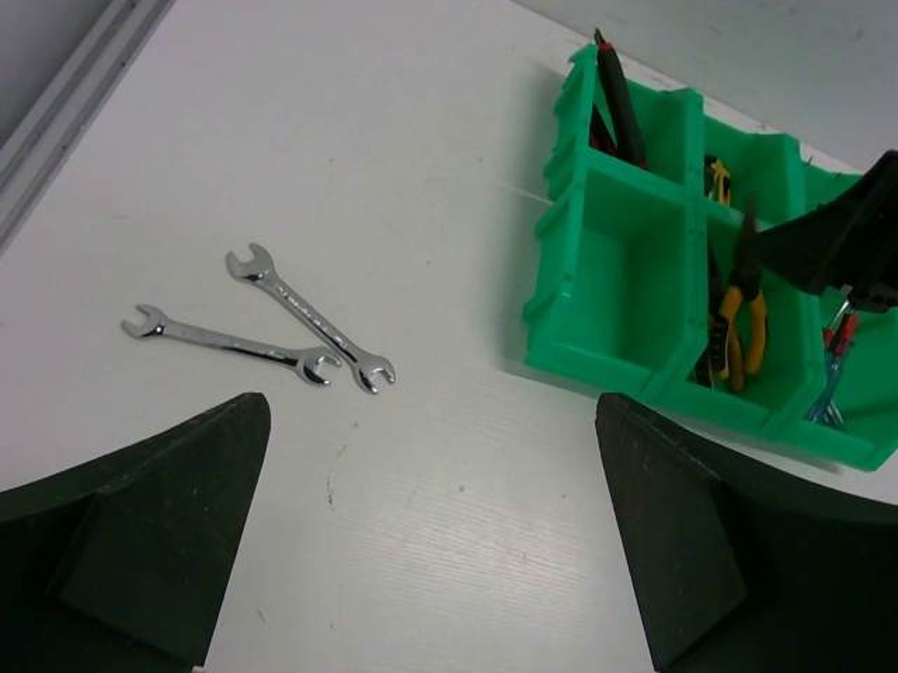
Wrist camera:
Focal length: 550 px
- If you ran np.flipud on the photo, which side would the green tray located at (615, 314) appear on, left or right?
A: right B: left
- A
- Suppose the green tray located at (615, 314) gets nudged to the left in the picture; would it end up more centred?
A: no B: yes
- B
